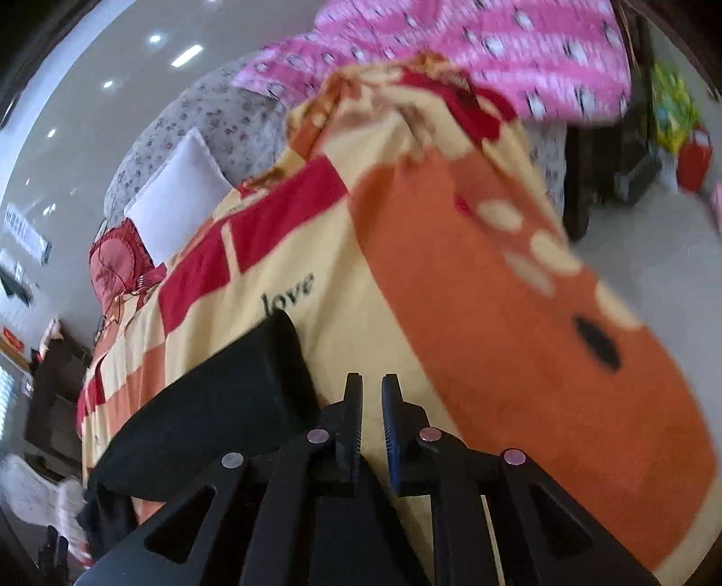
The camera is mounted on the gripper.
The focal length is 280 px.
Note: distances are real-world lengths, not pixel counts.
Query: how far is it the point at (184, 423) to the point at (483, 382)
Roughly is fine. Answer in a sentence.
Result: The estimated distance from the point at (483, 382) to the point at (184, 423) is 21 cm.
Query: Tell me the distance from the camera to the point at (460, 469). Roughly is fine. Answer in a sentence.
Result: The point at (460, 469) lies at roughly 6 cm from the camera.
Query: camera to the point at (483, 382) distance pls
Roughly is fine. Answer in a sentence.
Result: The point at (483, 382) has a depth from the camera of 12 cm.
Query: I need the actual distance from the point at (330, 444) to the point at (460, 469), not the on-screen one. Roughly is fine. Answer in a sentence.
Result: As the crow flies, the point at (330, 444) to the point at (460, 469) is 4 cm.
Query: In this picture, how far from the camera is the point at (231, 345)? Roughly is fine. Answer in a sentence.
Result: The estimated depth of the point at (231, 345) from the camera is 19 cm.
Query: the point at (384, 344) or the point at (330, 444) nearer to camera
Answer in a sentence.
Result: The point at (384, 344) and the point at (330, 444) differ in depth, and the closer of them is the point at (330, 444).
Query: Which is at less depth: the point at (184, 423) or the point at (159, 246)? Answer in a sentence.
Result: Of the point at (184, 423) and the point at (159, 246), the shallower in depth is the point at (184, 423).
